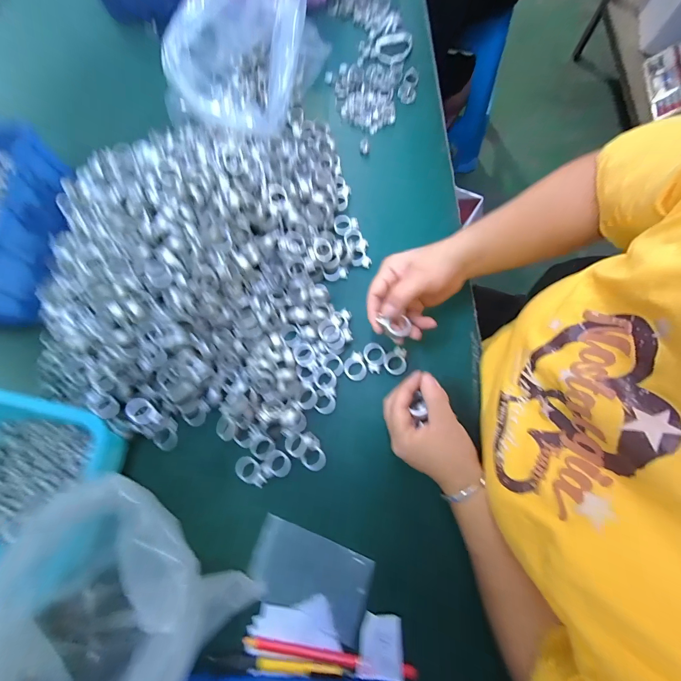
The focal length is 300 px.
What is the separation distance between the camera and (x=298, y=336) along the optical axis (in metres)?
0.390

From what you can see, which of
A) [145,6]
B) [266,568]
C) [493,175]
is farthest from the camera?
[493,175]

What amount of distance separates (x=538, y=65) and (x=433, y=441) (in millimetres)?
2209

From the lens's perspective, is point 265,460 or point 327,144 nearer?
point 265,460

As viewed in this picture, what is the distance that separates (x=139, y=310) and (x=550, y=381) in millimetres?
418

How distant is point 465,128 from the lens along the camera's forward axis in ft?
3.828

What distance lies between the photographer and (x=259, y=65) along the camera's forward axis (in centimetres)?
50.1

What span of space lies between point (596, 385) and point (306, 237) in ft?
1.109

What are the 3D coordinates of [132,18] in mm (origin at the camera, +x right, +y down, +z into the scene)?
(-409, -635, 588)

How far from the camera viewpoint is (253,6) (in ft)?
1.610

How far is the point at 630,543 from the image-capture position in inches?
6.17

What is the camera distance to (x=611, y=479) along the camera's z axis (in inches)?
7.10

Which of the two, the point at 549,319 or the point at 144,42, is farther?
the point at 144,42

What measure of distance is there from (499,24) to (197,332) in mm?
1235

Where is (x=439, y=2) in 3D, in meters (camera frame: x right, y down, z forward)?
(0.265, -0.903, 0.798)

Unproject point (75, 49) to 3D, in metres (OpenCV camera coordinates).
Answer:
(-0.512, -0.563, 0.578)

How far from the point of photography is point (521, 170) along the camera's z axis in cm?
128.2

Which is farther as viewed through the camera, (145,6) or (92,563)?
(145,6)

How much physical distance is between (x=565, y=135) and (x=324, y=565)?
69.77 inches

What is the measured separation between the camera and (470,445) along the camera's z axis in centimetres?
28.0

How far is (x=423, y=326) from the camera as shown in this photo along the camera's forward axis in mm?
322

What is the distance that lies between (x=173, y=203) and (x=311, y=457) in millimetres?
335

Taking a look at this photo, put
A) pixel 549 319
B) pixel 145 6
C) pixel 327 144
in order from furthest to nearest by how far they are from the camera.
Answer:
pixel 145 6
pixel 327 144
pixel 549 319
